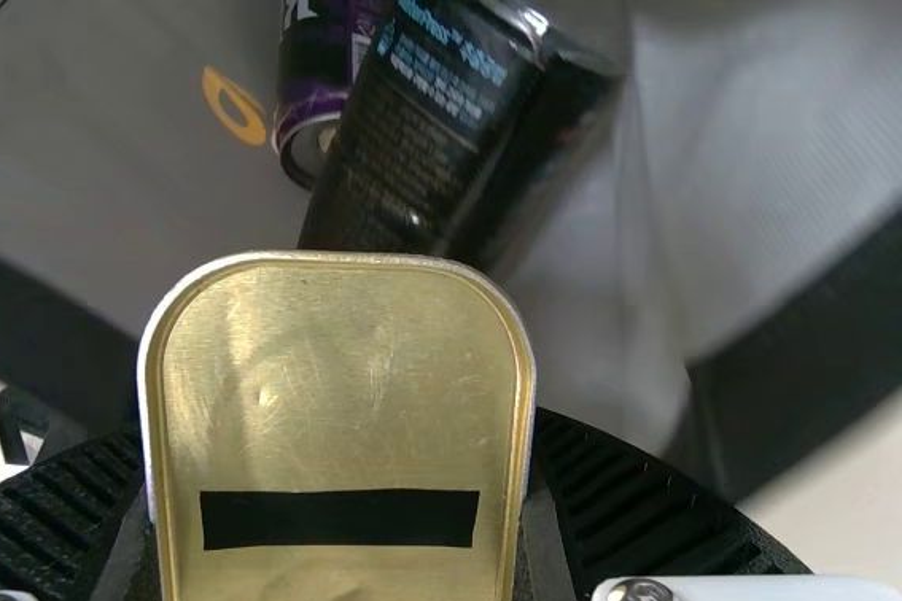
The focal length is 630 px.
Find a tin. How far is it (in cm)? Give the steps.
Position in the image: (338, 401)
Endpoints: (151, 507), (519, 507)
Size in the image = 519 − 151 = 368 px
Real size ≈ 5.4 cm
Depth = focal length × real size ÷ size in the image = 630 × 5.4 ÷ 368 = 9.2 cm
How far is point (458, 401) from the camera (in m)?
0.091
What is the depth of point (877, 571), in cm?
22.4
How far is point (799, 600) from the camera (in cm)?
6.2
